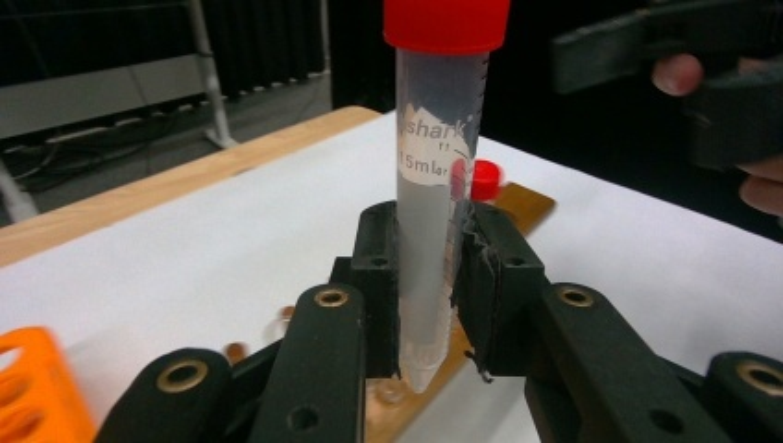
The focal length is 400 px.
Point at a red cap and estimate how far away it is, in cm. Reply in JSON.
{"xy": [442, 26], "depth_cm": 5.9}
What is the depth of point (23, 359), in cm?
19.1
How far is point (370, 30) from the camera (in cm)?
131.9
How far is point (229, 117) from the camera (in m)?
2.016
